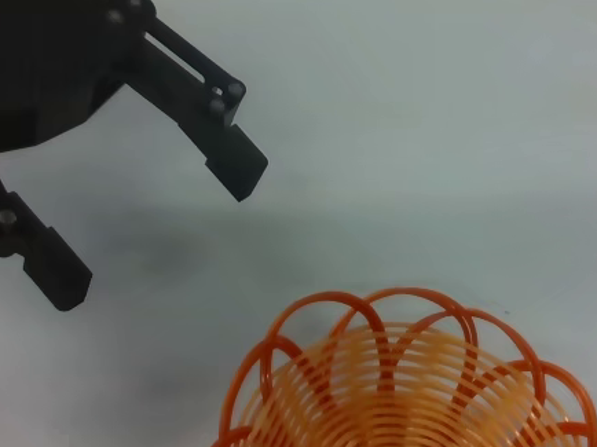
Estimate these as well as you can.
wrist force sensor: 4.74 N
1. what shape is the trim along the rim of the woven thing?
it's a row of rounded, overlapping loops.
2. Depth-wise, the surface at [341, 418] or the surface at [74, 211]: which comes first?
I'd say the surface at [341, 418].
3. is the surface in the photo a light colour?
yes, it's a pale whitish grey.
4. Which is more close to camera, the surface at [18, 268] or the basket located at [403, 436]?
The basket located at [403, 436] is nearer the lens.
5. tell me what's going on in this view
a woven basket in orange and tan sits on a pale, plain surface, partly cut off at the bottom of the frame. the black fingers of a gripper reach in from the left. the rest of the surface looks mostly empty.
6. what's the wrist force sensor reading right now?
4.74 N
